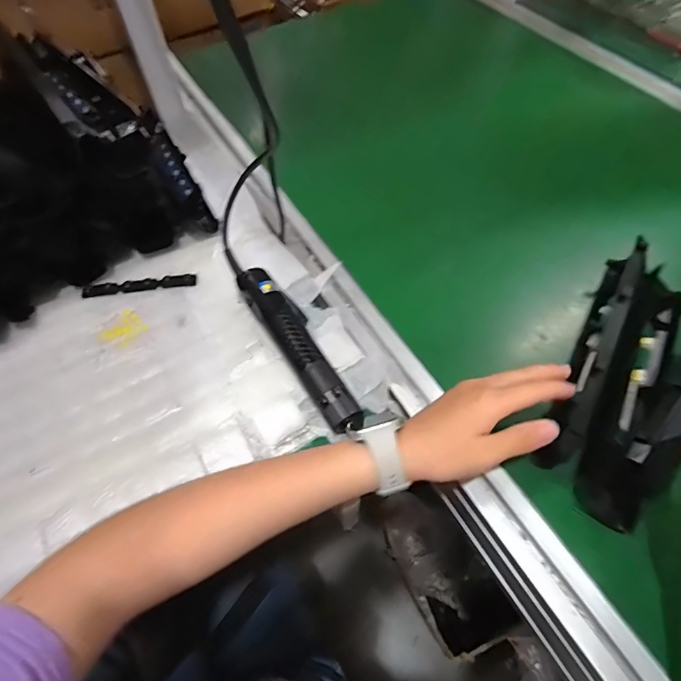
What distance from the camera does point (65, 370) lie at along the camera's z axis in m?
0.447

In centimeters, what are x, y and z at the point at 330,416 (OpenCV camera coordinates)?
(-0.9, 6.6, 38.9)

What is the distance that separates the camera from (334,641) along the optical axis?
3.187 feet

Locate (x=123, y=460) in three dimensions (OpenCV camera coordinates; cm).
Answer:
(-19.2, 10.6, 39.3)

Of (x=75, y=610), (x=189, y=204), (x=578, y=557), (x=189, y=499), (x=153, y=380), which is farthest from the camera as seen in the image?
(x=189, y=204)

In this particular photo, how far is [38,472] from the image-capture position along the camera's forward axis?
388 millimetres

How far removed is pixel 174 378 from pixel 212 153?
14.19 inches

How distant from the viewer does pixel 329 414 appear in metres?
0.389

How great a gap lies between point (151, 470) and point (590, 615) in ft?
1.232

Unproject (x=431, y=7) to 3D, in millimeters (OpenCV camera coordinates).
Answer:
(225, -824, 1099)

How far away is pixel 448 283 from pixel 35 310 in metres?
0.562

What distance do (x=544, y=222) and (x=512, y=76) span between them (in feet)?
1.275

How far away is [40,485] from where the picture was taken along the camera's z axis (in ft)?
1.256

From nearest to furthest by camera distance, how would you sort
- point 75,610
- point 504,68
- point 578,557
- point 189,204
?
point 75,610 < point 578,557 < point 189,204 < point 504,68

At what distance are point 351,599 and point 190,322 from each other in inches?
32.69

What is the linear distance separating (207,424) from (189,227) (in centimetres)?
25.0

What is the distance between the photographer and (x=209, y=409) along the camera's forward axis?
1.382 ft

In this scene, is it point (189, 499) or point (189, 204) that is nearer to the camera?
point (189, 499)

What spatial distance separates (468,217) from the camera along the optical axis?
0.685 meters

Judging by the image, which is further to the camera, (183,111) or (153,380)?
(183,111)

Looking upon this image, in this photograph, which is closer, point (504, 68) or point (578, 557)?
point (578, 557)

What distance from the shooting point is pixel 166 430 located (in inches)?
16.17

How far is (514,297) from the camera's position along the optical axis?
715mm
